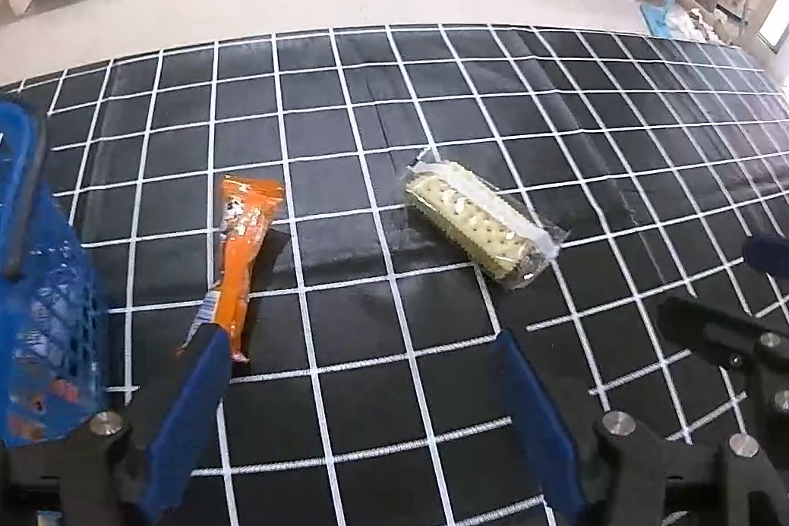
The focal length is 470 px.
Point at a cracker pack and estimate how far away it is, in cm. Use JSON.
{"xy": [478, 227], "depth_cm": 25.5}
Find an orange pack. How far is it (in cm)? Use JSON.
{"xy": [240, 256], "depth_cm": 22.5}
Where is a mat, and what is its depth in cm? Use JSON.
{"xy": [618, 123], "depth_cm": 33.8}
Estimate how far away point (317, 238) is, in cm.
26.5
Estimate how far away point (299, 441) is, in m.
0.200
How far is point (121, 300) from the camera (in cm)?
23.5
